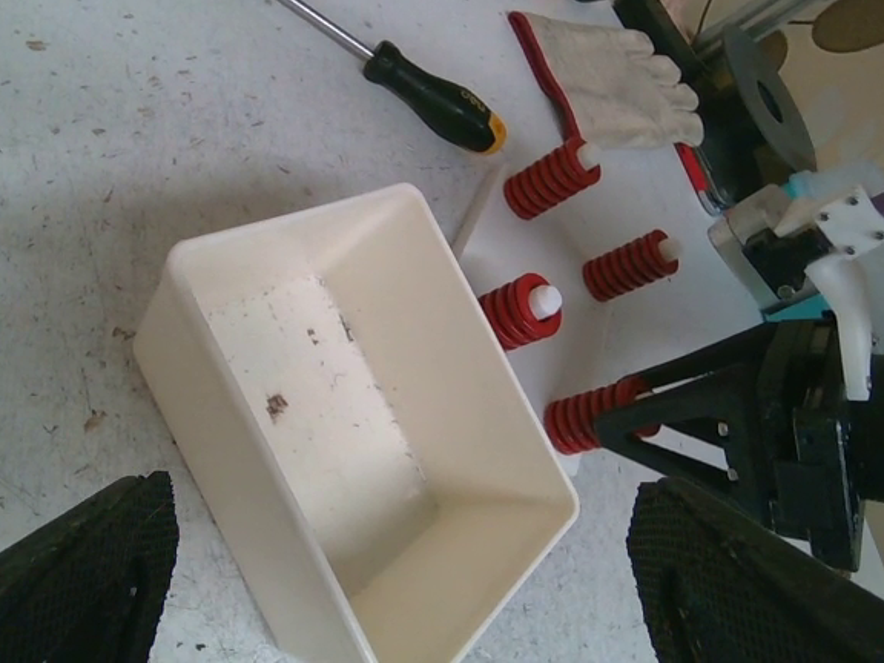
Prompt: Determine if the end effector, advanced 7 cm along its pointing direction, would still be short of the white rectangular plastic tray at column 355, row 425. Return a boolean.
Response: True

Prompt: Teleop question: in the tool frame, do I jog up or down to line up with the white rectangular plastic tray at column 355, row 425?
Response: down

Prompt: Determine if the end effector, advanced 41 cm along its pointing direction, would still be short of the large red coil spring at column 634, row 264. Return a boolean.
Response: False

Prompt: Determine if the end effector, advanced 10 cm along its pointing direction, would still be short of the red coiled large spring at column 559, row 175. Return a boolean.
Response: True

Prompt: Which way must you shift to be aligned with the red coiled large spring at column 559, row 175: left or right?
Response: right

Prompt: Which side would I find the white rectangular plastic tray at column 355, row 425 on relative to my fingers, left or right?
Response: left

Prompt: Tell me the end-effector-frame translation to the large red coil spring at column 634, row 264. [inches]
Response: right: 5.5, down: 2.8 and forward: 11.1

